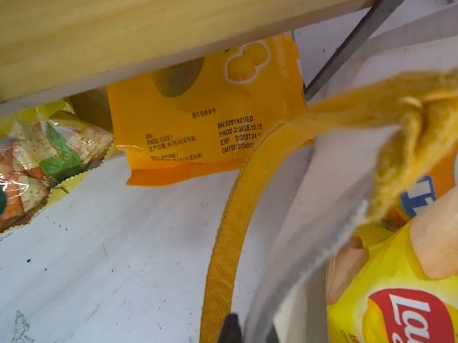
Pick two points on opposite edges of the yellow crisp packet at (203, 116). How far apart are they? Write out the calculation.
True size ≈ 12.2 cm
Edges: (115, 144), (302, 87)
Size in pixels = √((302 − 115)² + (144 − 87)²) = 195 px
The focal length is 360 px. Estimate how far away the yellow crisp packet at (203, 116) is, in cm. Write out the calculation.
Depth = focal length × true size ÷ size in pixels = 360 × 12.2 ÷ 195 = 22.5 cm
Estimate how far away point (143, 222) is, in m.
0.287
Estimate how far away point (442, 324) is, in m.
0.137
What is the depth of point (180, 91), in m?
0.230
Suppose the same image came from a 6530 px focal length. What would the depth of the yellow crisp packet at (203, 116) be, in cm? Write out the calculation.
Depth = focal length × true size ÷ size in pixels = 6530 × 12.2 ÷ 195 = 408.5 cm
